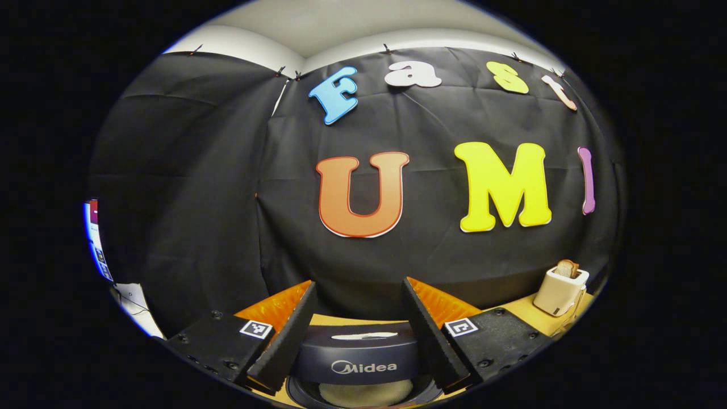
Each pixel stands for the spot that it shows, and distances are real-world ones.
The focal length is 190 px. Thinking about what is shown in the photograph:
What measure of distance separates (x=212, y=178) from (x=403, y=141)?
0.684 m

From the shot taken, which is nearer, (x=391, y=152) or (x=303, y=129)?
(x=391, y=152)

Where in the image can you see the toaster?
[560,289]

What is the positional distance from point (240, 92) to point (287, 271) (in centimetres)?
92.7

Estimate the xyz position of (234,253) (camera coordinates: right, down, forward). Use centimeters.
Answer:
(-47.3, 19.6, 51.8)

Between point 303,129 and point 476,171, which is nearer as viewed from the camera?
point 476,171

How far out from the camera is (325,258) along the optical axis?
530 mm

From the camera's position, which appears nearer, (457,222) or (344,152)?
(457,222)

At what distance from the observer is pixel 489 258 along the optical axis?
1.291 feet

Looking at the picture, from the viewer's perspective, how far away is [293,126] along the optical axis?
2.157 ft

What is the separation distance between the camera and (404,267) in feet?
1.524

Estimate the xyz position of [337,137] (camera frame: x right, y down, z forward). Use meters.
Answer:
(-0.090, -0.280, 0.601)

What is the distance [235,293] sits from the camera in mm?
477

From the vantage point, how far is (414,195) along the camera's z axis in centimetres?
48.5

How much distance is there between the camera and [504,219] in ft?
1.258

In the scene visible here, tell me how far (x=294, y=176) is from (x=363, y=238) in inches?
13.76

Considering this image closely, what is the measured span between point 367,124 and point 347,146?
11.5 cm

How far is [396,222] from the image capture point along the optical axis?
0.488 m
